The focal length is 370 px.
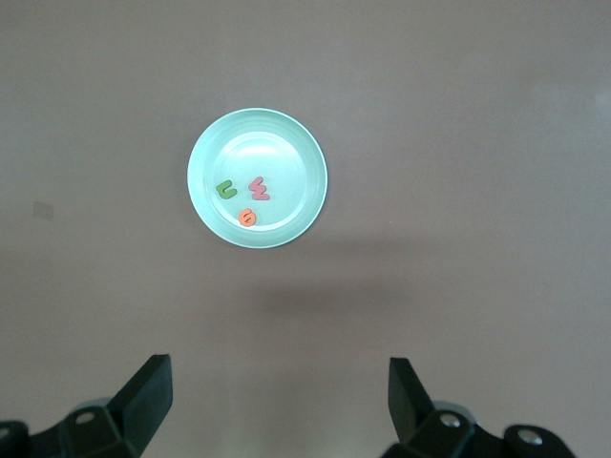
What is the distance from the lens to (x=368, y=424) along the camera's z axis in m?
0.610

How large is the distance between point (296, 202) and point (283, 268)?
0.104m

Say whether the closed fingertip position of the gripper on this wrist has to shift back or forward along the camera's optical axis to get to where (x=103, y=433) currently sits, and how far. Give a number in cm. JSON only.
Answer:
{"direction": "back", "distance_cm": 6.4}

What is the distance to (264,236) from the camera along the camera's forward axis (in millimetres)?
549

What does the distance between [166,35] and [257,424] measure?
61.3 centimetres

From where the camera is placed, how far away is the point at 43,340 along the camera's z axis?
58.5 cm

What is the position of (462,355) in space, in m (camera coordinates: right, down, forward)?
(0.250, 0.202, 0.594)

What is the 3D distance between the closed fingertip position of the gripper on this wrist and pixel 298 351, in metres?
0.447

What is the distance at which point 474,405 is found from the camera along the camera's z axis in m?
0.607

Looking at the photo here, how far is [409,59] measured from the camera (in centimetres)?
52.4

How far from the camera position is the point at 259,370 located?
594 mm

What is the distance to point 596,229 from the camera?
0.566m

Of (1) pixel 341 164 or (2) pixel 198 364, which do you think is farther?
(2) pixel 198 364

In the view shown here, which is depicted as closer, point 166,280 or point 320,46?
point 320,46

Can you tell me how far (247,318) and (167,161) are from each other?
0.268 meters

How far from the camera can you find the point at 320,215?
55.8 centimetres

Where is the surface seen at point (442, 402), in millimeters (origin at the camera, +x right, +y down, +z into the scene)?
(218, 279, 595)

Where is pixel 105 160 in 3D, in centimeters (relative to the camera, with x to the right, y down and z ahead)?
(-30.0, -10.3, 54.3)

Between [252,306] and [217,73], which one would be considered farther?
[252,306]

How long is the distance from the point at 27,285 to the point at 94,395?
0.206 metres

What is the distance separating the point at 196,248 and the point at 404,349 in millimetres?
365

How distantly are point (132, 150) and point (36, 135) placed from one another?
14.0 cm

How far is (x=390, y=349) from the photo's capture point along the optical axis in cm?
59.1

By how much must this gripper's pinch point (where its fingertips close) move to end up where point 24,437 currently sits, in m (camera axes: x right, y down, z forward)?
(-0.070, -0.001, -0.060)

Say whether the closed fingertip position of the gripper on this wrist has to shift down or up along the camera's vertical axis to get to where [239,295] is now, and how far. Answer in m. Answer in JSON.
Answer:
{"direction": "down", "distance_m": 0.041}
